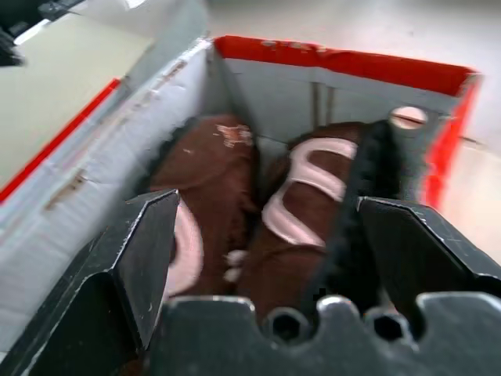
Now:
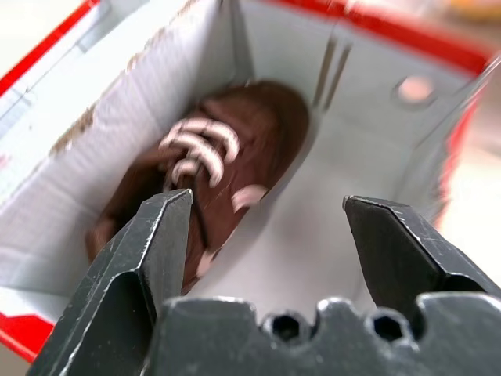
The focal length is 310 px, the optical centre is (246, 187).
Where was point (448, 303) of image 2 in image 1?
on the gripper
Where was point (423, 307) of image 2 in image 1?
on the gripper
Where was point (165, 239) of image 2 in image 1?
on the gripper
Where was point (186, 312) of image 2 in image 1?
on the gripper
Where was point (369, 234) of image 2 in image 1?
on the gripper
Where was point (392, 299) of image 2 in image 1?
on the gripper
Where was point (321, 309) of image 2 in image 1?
on the gripper
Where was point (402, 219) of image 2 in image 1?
on the gripper
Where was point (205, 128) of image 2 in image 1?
moved
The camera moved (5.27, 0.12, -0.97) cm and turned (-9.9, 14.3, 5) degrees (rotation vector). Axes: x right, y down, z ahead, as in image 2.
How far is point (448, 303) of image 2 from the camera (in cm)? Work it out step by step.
Match in image 1: it moves with the camera, so can't triangulate
Depth by eye ≈ 5.4 cm
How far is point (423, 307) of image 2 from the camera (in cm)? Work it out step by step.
Match in image 1: it moves with the camera, so can't triangulate
Depth by eye ≈ 5.4 cm
